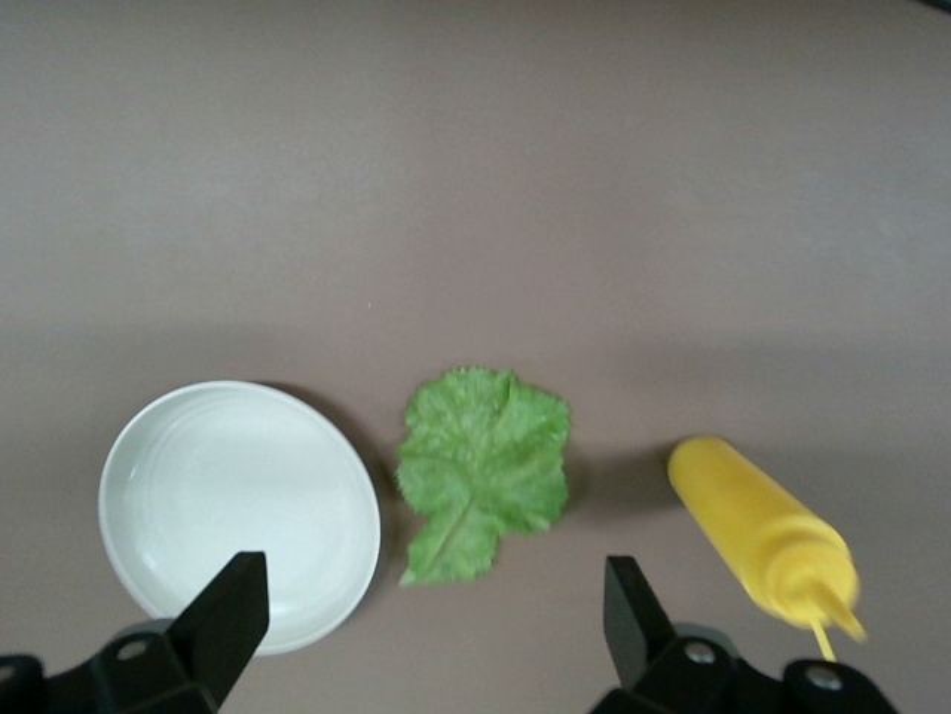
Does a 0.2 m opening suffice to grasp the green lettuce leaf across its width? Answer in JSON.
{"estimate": true}
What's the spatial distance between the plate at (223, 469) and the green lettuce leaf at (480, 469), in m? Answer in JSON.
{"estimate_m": 0.190}
